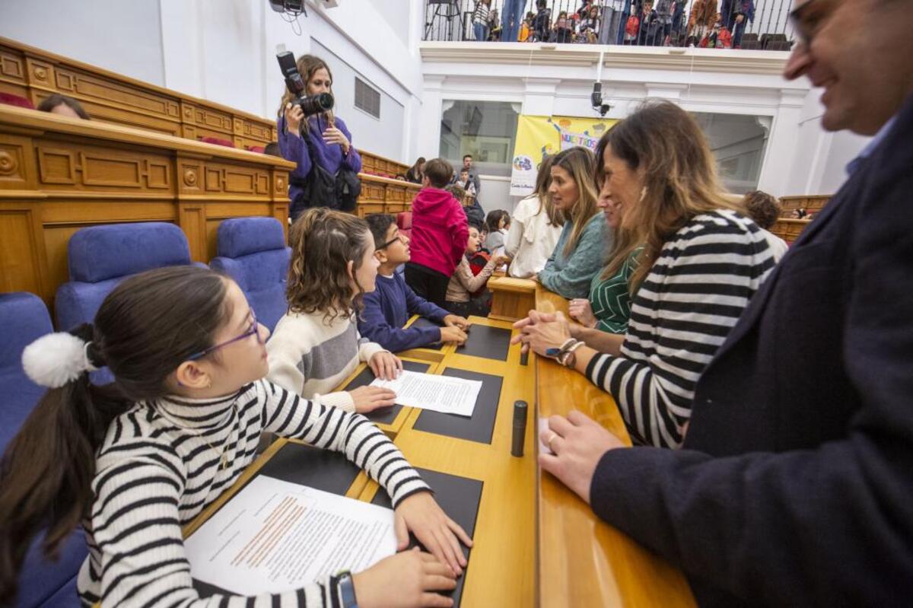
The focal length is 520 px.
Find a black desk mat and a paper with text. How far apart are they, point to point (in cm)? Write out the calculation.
Black desk mat: at (303, 475), depth ≈ 74.9 cm
Paper with text: at (287, 539), depth ≈ 63.7 cm
Gap in the image plane ≈ 4.3 cm
Depth gap = 74.9 - 63.7 = 11.2 cm
Distance = sqrt(gap in the image plane^2 + depth gap^2) = sqrt(4.3^2 + 11.2^2) = 12.0 cm
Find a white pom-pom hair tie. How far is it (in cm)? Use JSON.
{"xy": [56, 360], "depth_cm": 59.2}
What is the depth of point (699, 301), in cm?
68.9
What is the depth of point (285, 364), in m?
1.012
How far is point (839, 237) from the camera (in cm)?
43.0
